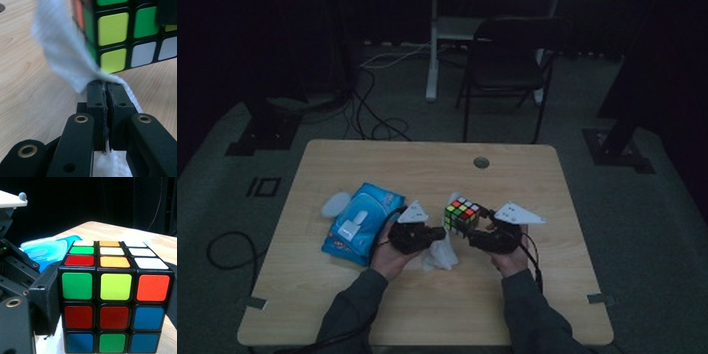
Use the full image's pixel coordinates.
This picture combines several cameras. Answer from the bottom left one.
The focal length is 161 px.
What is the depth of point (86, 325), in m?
0.084
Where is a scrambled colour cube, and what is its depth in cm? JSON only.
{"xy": [114, 287], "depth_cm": 7.2}
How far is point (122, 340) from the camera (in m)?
0.089
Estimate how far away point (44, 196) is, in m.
1.023
